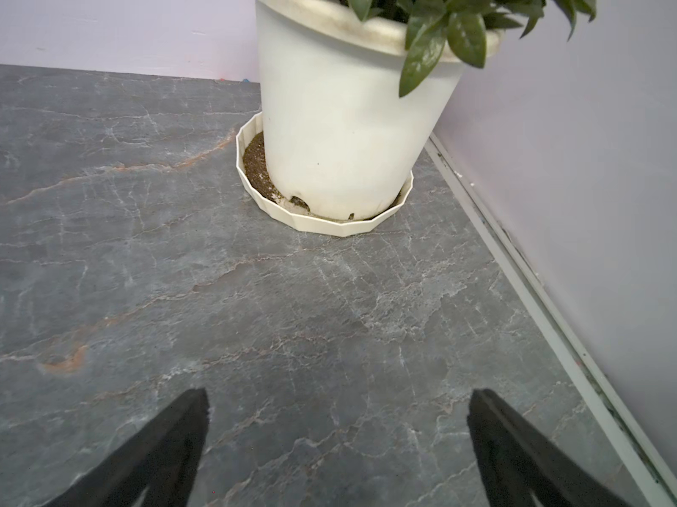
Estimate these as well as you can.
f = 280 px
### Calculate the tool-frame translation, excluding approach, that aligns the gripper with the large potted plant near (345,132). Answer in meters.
The gripper should go 0.005 m right and 0.070 m up.

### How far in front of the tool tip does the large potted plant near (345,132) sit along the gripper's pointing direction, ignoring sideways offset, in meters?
About 0.109 m along the axis.

